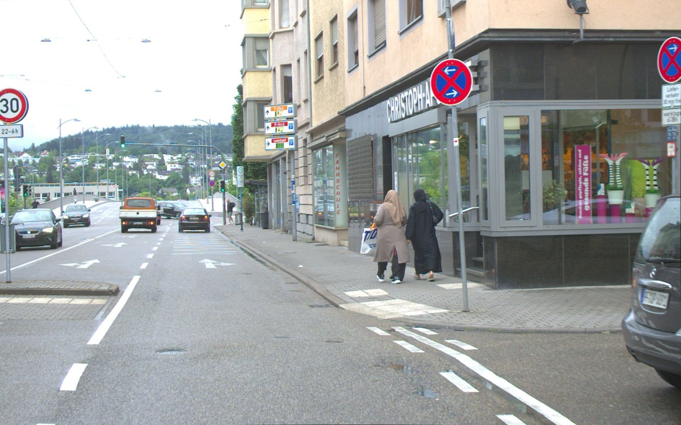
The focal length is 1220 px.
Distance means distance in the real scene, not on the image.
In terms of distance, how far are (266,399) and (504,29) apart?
1020 cm

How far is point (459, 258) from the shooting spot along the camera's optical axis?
21.2 m

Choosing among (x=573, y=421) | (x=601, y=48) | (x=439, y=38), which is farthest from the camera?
(x=439, y=38)

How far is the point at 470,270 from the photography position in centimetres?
2073

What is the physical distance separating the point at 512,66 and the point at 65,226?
2713 centimetres

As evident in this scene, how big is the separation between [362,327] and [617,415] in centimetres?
635

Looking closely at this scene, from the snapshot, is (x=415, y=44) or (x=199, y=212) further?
(x=199, y=212)

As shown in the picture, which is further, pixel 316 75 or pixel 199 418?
pixel 316 75

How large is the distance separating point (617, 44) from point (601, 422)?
11049 mm

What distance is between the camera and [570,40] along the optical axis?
17.9 m

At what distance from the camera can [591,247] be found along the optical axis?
1817 cm

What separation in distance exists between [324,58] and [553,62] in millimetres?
24421

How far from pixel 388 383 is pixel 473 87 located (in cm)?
653

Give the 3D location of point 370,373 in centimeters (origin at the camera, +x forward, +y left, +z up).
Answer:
(1050, -28, -142)

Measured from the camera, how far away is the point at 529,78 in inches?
707

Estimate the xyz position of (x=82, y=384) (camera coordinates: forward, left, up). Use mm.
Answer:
(9780, 2063, -1412)

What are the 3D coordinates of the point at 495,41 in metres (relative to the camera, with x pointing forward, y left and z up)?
(17.88, -2.32, 2.44)

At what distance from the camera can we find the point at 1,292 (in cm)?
1917

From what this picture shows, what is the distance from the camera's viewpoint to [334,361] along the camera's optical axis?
1102 cm

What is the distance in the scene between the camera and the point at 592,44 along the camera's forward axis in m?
18.1

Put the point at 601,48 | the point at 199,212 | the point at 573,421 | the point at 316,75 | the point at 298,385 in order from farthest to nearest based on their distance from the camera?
the point at 199,212, the point at 316,75, the point at 601,48, the point at 298,385, the point at 573,421

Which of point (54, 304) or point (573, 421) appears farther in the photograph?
point (54, 304)

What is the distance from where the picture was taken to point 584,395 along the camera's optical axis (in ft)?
30.0
